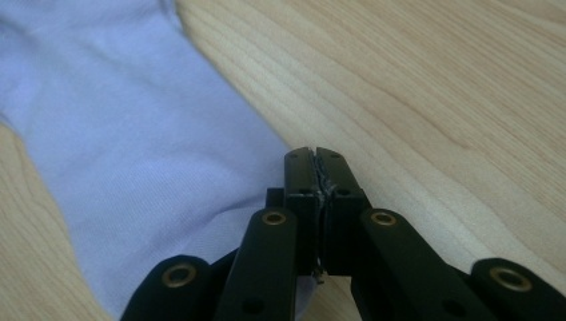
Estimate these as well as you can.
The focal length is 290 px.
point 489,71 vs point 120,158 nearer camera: point 120,158
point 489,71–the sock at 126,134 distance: 169mm
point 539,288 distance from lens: 53mm
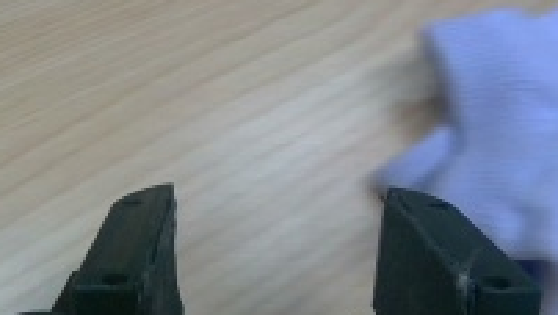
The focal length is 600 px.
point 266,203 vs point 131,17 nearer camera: point 266,203
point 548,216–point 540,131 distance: 27mm
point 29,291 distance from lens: 129mm
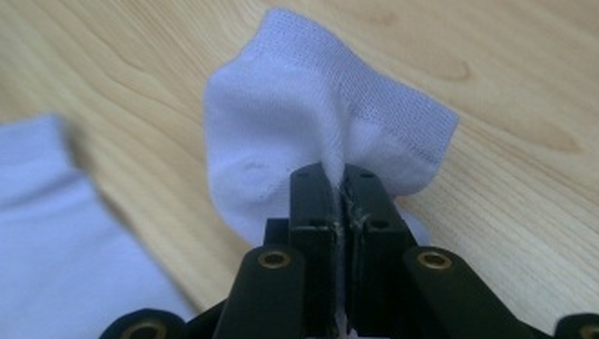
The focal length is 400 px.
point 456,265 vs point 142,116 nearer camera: point 456,265
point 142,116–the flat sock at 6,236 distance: 70mm
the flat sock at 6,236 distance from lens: 150mm
